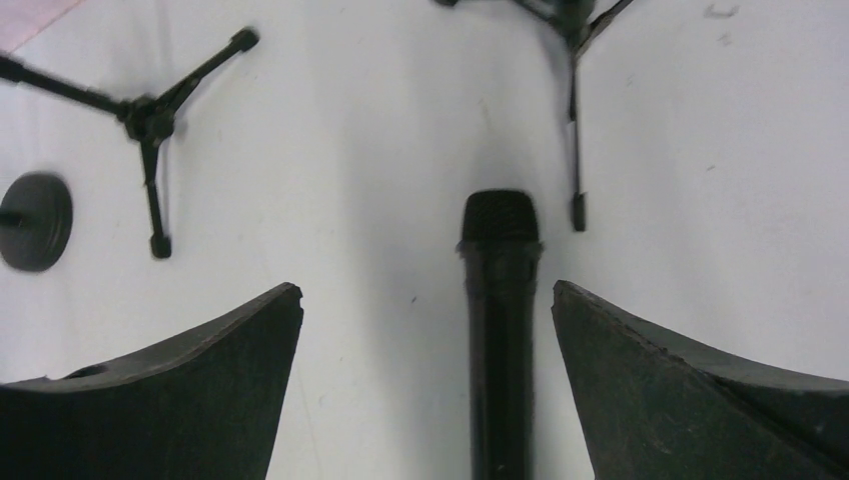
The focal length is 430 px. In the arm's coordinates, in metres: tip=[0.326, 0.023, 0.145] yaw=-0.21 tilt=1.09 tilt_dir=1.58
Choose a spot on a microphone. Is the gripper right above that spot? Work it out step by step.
Microphone: at (500, 249)
Spot straight below the gripper: (494, 298)
Offset right in the image ≈ 0.006 m
Offset up in the image ≈ 0.025 m
Image right, in the arm's axes = (cos(yaw), sin(yaw)) = (cos(-0.21), sin(-0.21)) = (0.978, -0.208)
Image up, in the arm's axes = (-sin(yaw), cos(yaw)) = (0.208, 0.978)
Move = offset right × image right + offset up × image up = 0.006 × (0.978, -0.208) + 0.025 × (0.208, 0.978) = (0.011, 0.023) m
New position = tip + move = (0.326, 0.023) + (0.011, 0.023) = (0.337, 0.046) m
Distance to move = √(0.011² + 0.023²) = 0.025 m
Lined up (within 0.02 m)? 0.025 ≥ 0.02, so no
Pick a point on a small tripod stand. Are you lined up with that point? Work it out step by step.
Small tripod stand: at (145, 114)
Spot straight below the gripper: (494, 298)
Offset right in the image ≈ -0.298 m
Offset up in the image ≈ 0.160 m
Image right, in the arm's axes = (cos(yaw), sin(yaw)) = (cos(-0.21), sin(-0.21)) = (0.978, -0.208)
Image up, in the arm's axes = (-sin(yaw), cos(yaw)) = (0.208, 0.978)
Move = offset right × image right + offset up × image up = -0.298 × (0.978, -0.208) + 0.160 × (0.208, 0.978) = (-0.258, 0.218) m
New position = tip + move = (0.326, 0.023) + (-0.258, 0.218) = (0.068, 0.241) m
Distance to move = √((-0.258)² + 0.218²) = 0.338 m
Lined up (within 0.02 m)? 0.338 ≥ 0.02, so no
